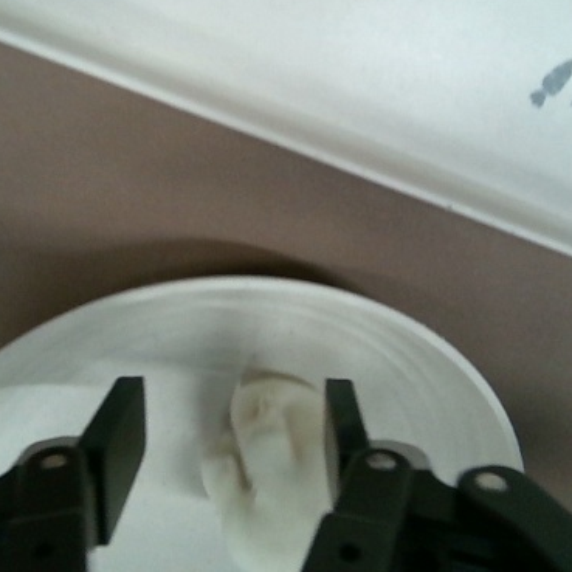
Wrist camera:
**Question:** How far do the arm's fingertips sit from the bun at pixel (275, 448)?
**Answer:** 1.3 centimetres.

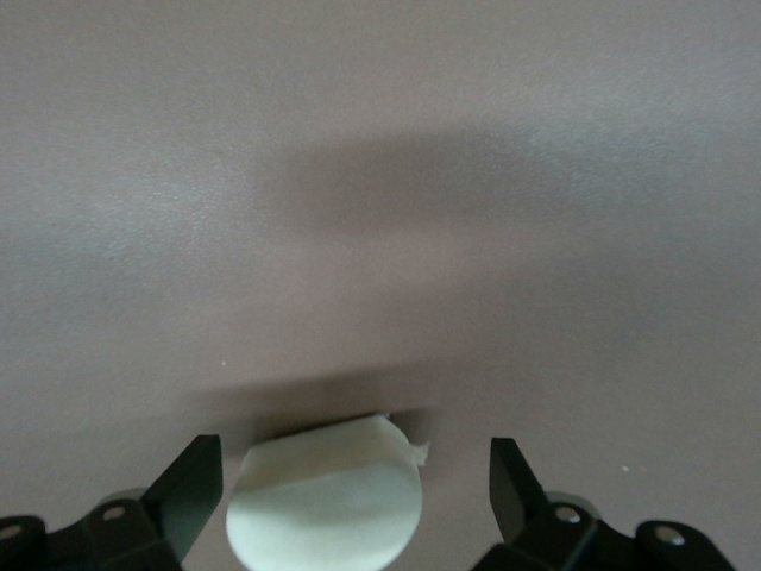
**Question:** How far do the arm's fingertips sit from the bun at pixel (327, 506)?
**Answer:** 2.3 centimetres.

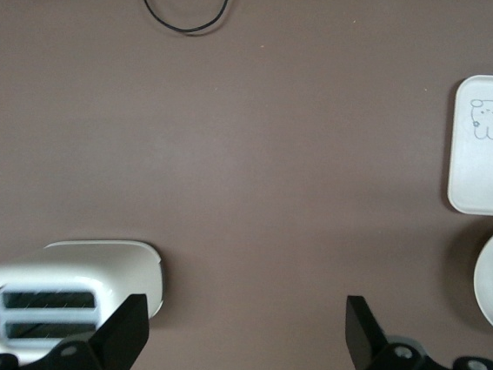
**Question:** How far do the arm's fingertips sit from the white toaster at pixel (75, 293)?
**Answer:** 41.1 centimetres.

